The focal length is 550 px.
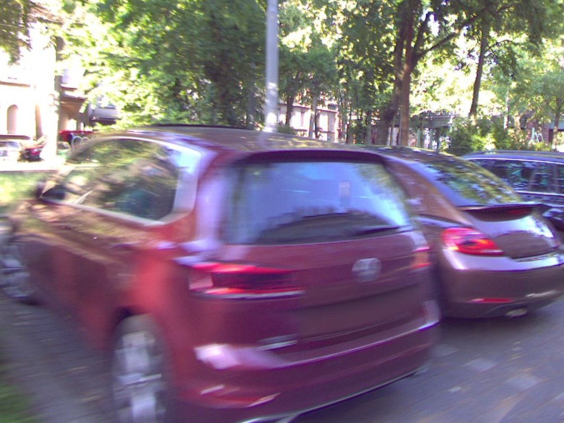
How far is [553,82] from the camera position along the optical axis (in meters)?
28.8

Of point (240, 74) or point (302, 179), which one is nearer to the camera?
point (302, 179)

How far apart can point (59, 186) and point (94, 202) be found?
3.04ft

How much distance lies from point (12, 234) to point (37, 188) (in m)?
0.91

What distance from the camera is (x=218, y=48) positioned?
13085 millimetres

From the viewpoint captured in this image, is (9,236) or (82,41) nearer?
(9,236)

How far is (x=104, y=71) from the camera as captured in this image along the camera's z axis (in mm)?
16453

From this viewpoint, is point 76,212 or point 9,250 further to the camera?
point 9,250

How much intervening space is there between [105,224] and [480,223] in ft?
9.42

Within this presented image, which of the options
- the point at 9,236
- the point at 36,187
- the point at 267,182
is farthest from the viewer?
the point at 9,236

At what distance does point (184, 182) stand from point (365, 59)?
1927cm

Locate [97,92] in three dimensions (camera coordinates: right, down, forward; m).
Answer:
(-6.31, -3.93, 18.45)

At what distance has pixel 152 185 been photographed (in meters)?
2.98

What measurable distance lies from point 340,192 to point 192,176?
2.44ft

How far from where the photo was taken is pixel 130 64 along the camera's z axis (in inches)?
536

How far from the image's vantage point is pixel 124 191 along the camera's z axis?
322 centimetres

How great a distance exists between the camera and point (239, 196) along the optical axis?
8.28 feet

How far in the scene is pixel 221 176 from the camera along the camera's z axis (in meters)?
2.60

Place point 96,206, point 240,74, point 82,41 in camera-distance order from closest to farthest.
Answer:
point 96,206, point 240,74, point 82,41

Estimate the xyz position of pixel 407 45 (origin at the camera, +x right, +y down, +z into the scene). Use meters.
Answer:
(3.83, -4.87, 16.29)

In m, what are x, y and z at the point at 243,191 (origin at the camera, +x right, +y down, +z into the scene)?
(-0.18, -0.09, 2.52)

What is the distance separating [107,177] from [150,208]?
67cm

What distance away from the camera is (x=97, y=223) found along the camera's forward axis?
3270 mm
